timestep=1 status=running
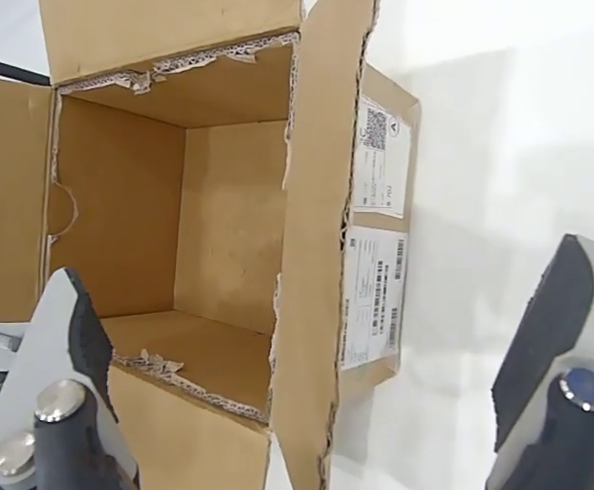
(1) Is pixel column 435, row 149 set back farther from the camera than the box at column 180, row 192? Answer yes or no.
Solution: No
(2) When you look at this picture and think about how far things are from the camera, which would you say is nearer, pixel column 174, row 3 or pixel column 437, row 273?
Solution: pixel column 174, row 3
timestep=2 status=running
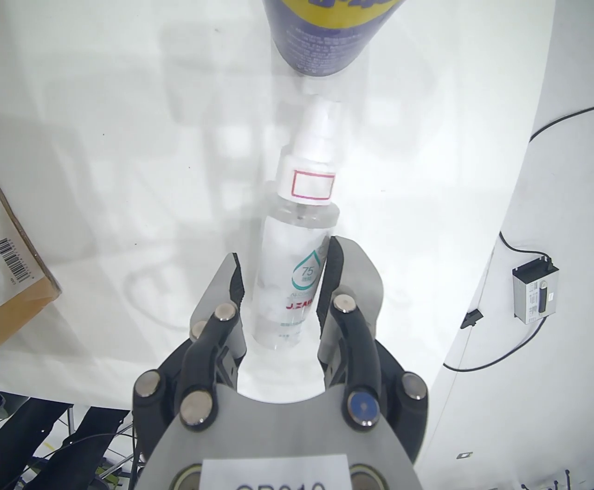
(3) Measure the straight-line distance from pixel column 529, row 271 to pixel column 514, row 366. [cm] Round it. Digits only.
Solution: 68
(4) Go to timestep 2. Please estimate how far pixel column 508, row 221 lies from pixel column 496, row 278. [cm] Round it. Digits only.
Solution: 25
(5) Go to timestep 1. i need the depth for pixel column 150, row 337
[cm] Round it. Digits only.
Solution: 45
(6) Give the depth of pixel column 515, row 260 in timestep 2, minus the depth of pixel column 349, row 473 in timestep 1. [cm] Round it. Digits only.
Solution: 33
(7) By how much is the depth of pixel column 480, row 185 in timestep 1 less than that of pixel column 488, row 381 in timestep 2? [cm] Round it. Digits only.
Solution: 77
